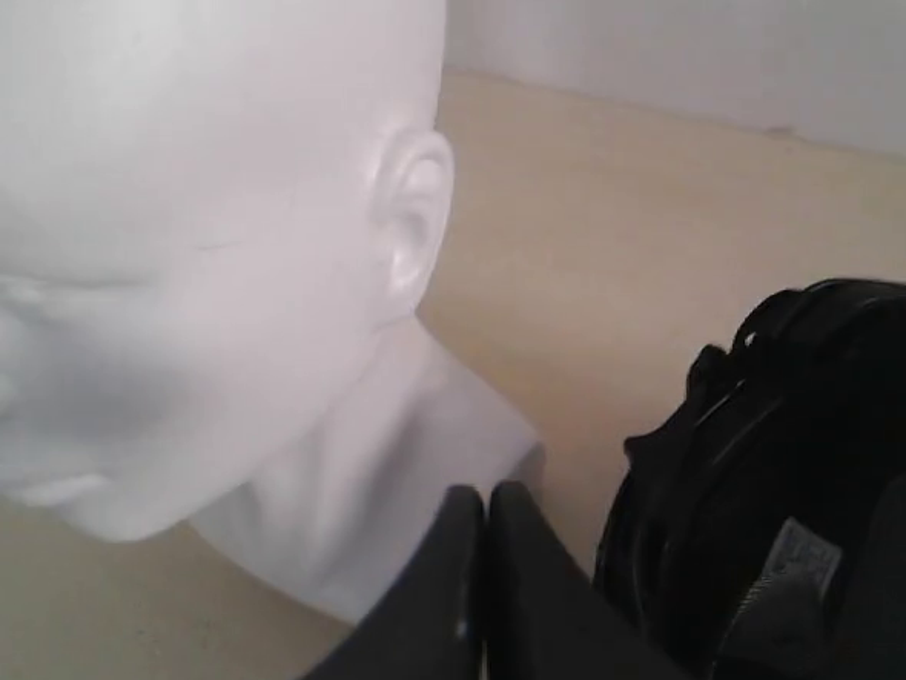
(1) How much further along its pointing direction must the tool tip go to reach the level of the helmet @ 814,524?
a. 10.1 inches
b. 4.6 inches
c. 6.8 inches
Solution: c. 6.8 inches
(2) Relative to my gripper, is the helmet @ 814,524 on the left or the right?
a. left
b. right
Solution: b. right
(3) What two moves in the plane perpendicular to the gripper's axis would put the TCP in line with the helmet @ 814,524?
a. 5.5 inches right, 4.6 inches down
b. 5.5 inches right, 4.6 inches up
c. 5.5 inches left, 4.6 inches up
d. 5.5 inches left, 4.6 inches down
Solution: a. 5.5 inches right, 4.6 inches down
